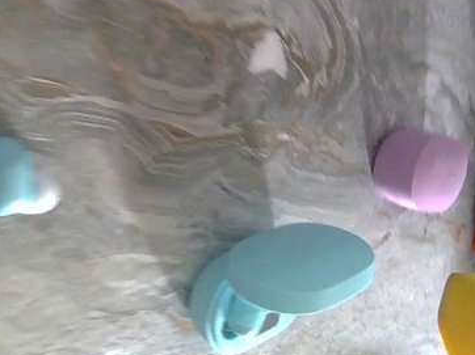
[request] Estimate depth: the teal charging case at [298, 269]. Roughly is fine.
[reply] 17 centimeters
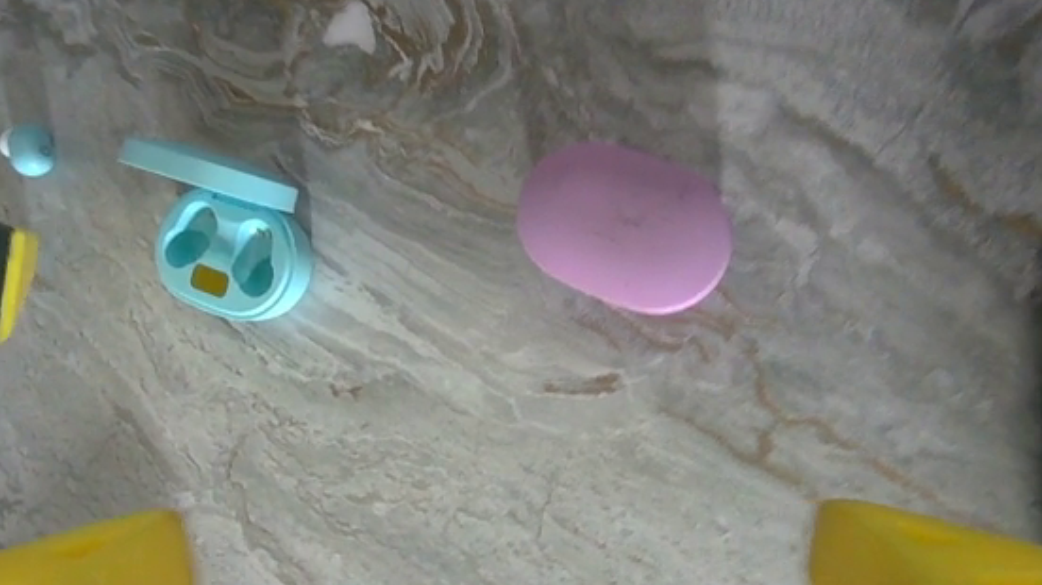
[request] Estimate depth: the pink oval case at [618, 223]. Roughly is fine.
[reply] 20 centimeters
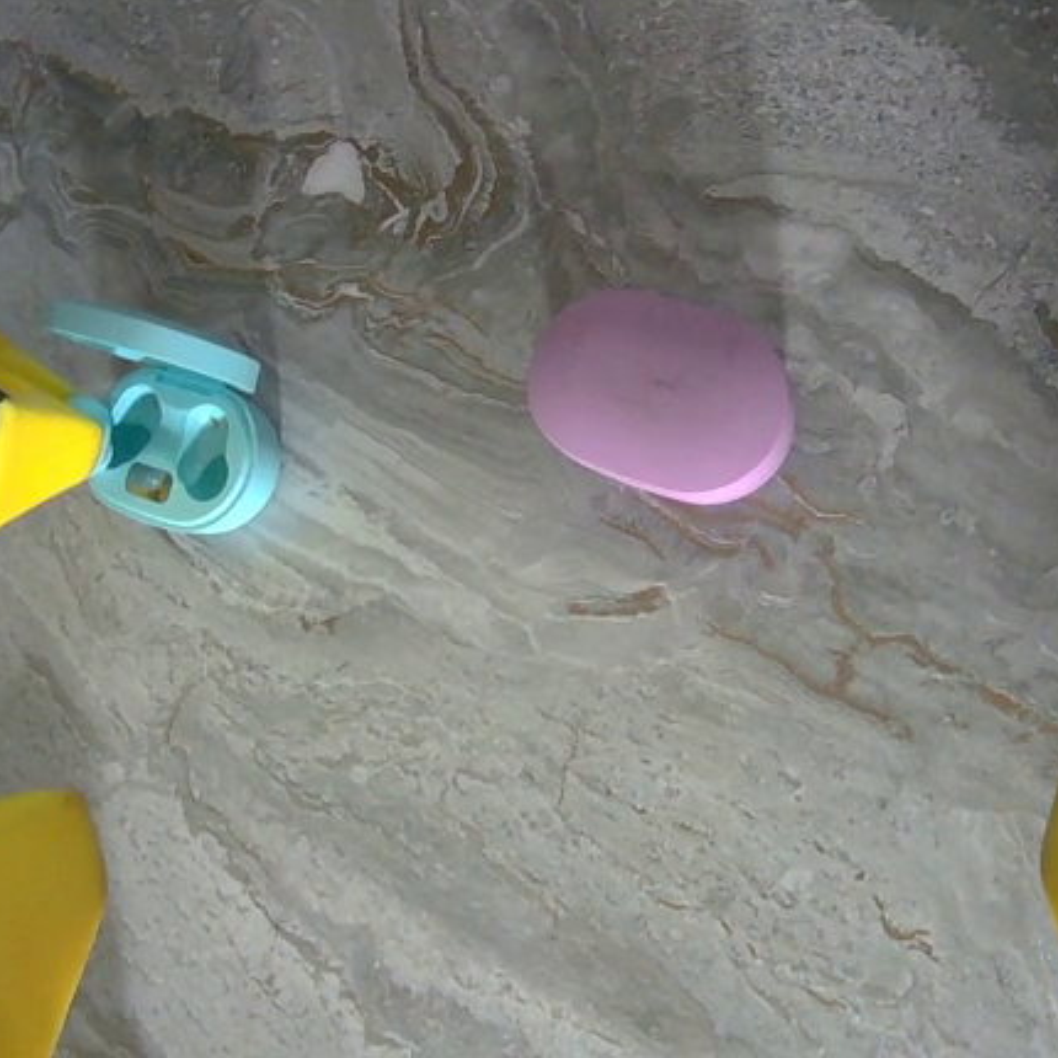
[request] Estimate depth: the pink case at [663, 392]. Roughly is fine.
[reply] 20 centimeters
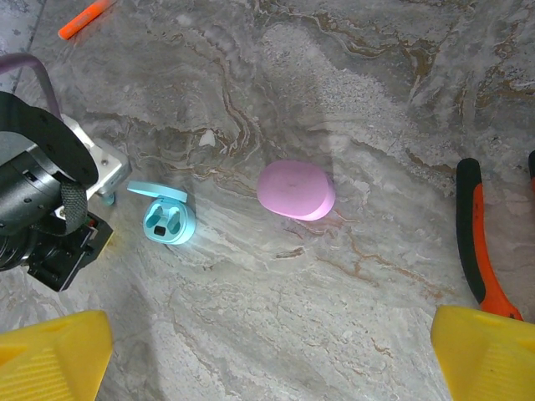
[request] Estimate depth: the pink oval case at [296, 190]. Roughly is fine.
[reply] 23 centimeters
